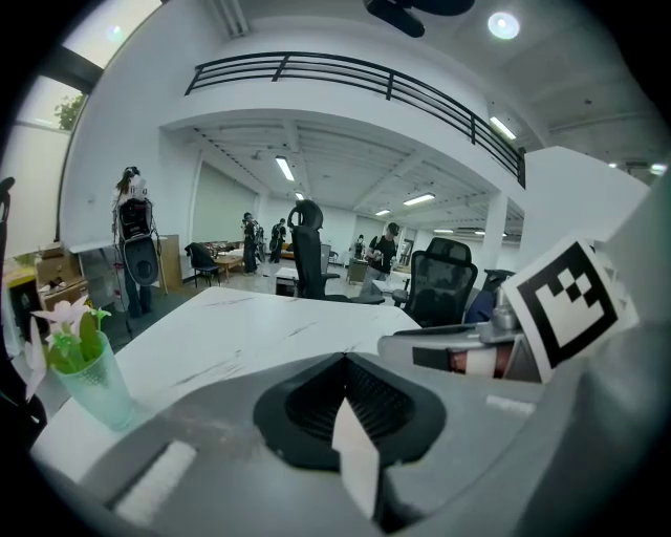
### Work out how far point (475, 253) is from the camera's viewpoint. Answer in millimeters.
It's 3931 millimeters away.

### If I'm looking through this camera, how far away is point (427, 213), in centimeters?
The depth is 430 centimeters.

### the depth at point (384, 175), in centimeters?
Roughly 300 centimeters.

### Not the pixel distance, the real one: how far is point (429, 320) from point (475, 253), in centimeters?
That's roughly 460 centimeters.

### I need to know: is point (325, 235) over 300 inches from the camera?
no

